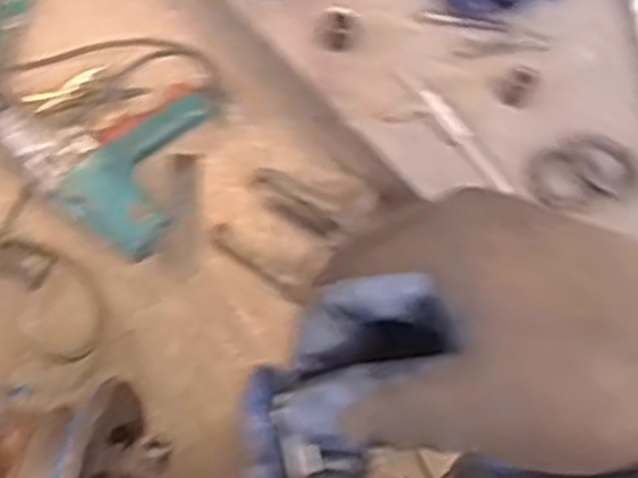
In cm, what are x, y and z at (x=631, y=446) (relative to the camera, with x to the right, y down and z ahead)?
(8.8, 6.0, 29.1)

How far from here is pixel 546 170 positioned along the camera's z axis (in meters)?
0.934

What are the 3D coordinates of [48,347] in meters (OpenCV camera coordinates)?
(-0.280, 0.113, 0.887)

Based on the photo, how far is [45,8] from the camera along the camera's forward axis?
1.070m

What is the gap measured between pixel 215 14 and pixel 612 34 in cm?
44.2

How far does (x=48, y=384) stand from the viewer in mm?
887

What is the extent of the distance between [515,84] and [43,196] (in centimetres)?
50.8

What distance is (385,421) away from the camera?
0.296 m

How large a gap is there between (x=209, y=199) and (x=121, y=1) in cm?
30.8

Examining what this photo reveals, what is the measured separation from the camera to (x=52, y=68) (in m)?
1.029

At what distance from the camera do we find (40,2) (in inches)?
42.10

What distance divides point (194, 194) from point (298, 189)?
0.382 ft

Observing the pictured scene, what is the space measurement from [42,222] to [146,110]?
0.585 ft

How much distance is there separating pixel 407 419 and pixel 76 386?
0.675 metres

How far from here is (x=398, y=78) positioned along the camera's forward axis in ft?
3.128

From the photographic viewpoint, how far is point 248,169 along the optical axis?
3.347 feet

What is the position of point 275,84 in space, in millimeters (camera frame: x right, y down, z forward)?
(-56, -190, 1078)

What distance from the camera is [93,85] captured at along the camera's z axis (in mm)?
974
